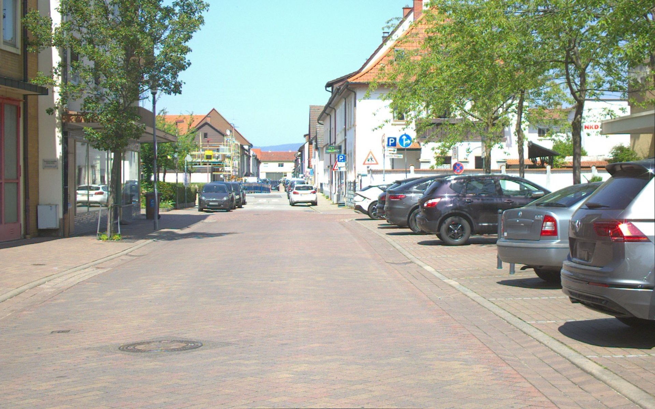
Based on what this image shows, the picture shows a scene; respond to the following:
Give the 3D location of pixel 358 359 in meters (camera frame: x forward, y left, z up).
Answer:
(9.97, -0.28, -1.35)

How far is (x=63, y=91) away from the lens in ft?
101

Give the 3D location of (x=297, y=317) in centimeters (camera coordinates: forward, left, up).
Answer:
(1325, 32, -131)

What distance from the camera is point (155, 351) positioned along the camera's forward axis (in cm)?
1089

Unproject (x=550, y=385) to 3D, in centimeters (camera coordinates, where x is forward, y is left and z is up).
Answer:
(865, -167, -137)

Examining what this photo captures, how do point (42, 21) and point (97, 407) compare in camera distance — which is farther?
point (42, 21)

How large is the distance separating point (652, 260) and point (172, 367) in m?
4.06

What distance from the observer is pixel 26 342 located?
1167cm

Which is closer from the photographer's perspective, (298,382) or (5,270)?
(298,382)

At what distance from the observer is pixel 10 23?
27.7m

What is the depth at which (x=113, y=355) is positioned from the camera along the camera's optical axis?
10.6 m

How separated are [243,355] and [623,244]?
3443mm

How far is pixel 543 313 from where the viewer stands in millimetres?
13200

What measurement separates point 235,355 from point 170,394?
1.96 m

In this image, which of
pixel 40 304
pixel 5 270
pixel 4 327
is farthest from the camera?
pixel 5 270

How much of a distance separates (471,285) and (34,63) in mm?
16181

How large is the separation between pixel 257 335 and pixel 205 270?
8.55 metres

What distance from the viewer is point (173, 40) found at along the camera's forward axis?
98.8 feet

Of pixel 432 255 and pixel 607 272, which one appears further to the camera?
pixel 432 255

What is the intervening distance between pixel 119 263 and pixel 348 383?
14.9 meters

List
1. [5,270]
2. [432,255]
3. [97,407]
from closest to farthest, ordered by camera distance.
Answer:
[97,407]
[5,270]
[432,255]

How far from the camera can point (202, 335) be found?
1194 cm

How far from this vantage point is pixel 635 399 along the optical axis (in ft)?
25.6
